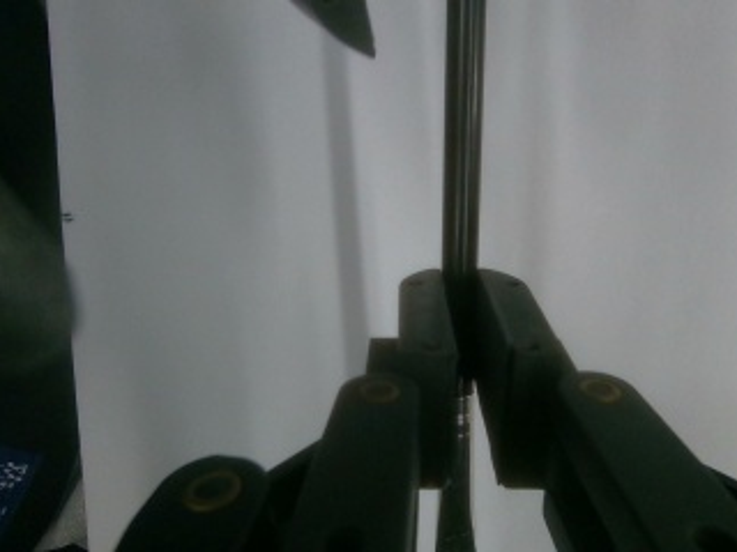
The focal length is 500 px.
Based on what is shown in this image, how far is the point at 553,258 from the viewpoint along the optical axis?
0.18 m

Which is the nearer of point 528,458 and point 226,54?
point 528,458

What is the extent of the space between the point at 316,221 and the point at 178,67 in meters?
0.07

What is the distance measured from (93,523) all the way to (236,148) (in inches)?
5.20

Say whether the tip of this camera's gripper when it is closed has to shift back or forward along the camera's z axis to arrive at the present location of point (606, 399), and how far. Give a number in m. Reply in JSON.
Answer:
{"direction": "back", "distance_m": 0.049}

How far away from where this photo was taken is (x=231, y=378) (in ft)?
0.56

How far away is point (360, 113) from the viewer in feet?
0.55

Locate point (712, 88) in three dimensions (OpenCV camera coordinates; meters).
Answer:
(0.129, -0.070, 0.175)

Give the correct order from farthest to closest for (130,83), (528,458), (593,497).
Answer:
(130,83)
(528,458)
(593,497)

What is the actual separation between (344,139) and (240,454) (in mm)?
112

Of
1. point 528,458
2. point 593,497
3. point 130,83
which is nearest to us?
point 593,497

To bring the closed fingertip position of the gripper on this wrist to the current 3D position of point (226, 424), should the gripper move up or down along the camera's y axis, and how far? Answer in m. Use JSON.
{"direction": "down", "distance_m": 0.043}

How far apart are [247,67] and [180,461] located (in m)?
0.13

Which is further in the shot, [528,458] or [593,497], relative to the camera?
[528,458]

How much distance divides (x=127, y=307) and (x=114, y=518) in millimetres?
71

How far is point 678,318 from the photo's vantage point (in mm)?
179

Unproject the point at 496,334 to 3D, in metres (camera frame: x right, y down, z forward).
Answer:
(0.020, 0.009, 0.078)

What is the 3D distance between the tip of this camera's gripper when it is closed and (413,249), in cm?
6.4

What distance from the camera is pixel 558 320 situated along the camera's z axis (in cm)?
17.7

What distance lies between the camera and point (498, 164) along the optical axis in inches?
6.79

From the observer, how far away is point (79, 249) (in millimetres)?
167

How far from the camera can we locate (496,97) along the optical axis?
0.17m

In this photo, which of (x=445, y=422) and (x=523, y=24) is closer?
(x=445, y=422)

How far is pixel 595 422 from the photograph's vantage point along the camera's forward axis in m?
0.06

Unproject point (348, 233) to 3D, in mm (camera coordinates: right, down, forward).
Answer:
(-6, -14, 171)

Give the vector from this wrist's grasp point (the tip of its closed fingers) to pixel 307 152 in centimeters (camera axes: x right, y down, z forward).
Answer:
(-3.8, -4.8, 5.8)

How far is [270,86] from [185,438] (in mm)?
120
